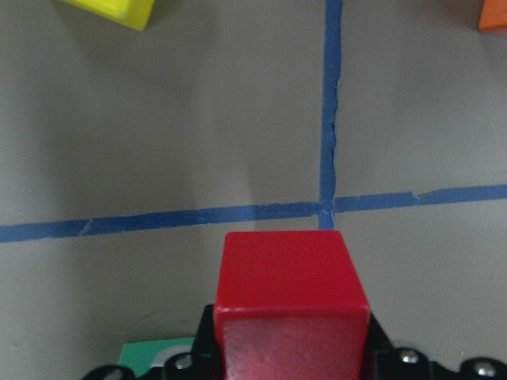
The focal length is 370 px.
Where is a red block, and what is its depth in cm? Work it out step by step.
Position in the image: (291, 316)
Opposite edges: (215, 305), (367, 305)
Span in the image = 367 - 215 = 152 px
True span ≈ 5.1 cm
Distance from the camera = focal length · true span / span in the image = 370 · 5.1 / 152 = 12.4 cm
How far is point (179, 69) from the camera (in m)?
0.19
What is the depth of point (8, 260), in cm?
20.7
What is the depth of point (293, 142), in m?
0.21
